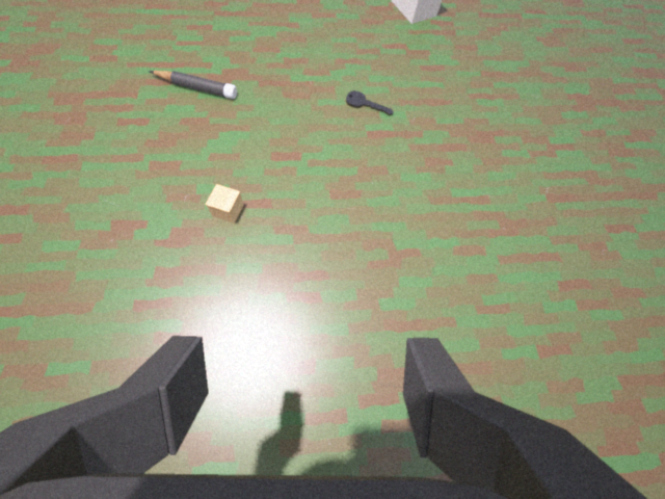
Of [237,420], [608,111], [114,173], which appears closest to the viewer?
[237,420]

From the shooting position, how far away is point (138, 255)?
10.58 inches

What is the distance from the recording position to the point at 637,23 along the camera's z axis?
432mm

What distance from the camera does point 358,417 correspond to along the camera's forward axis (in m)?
0.233

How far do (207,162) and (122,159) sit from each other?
0.249 feet

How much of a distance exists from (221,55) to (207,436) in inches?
14.36

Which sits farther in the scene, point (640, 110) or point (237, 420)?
point (640, 110)

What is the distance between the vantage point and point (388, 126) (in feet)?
1.108

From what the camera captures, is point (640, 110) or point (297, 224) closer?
point (297, 224)

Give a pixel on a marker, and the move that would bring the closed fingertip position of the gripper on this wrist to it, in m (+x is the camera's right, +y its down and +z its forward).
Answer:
[197,83], offset (-0.124, -0.204, 0.216)

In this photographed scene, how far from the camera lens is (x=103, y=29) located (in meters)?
0.366

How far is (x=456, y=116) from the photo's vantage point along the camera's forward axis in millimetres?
349

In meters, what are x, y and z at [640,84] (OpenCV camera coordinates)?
(0.357, -0.191, 0.386)

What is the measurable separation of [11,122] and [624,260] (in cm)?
57.3

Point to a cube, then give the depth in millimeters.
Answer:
[224, 204], 269 millimeters

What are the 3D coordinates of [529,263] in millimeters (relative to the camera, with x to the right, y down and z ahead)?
(170, 12, 288)

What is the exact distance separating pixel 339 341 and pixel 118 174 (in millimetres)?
242

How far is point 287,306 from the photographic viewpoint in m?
0.260

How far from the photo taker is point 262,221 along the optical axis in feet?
0.942

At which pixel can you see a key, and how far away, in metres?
(361, 101), 0.344 metres
